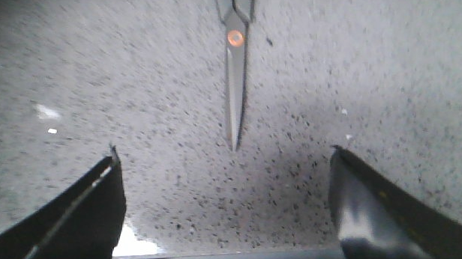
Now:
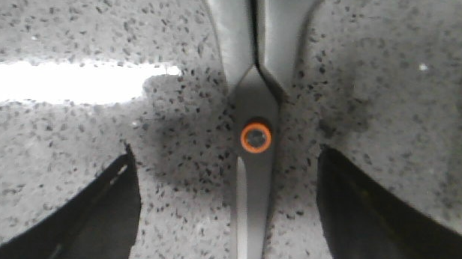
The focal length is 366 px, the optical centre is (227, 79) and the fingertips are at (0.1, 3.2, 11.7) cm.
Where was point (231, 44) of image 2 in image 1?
out of view
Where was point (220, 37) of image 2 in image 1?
out of view
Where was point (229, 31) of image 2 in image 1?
out of view
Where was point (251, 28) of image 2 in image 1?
out of view
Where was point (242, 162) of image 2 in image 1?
[229, 51]
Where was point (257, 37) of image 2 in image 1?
out of view
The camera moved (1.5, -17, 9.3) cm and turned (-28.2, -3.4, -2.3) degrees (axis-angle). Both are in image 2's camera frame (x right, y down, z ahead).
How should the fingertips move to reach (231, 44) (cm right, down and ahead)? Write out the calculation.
Same point in image 1: out of view, so can't triangulate
Depth ~ 12.0 cm
Right of the camera = (x - centre x) * depth / focal length = (231 - 227) * 12.0 / 366 = 0.1 cm
Down from the camera = (y - centre y) * depth / focal length = (44 - 79) * 12.0 / 366 = -1.1 cm
From the fingertips = (right, down, depth) - fingertips = (0.1, -1.1, 12.0) - (0.1, 3.2, 11.7) = (0.0, -4.3, 0.3) cm
Between the fingers? no
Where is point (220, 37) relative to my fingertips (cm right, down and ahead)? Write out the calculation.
Same point in image 1: out of view, so can't triangulate
Depth ~ 12.0 cm
Right of the camera = (x - centre x) * depth / focal length = (220 - 227) * 12.0 / 366 = -0.2 cm
Down from the camera = (y - centre y) * depth / focal length = (37 - 79) * 12.0 / 366 = -1.4 cm
From the fingertips = (right, down, depth) - fingertips = (-0.2, -1.4, 12.0) - (0.1, 3.2, 11.7) = (-0.3, -4.6, 0.3) cm
Between the fingers? no
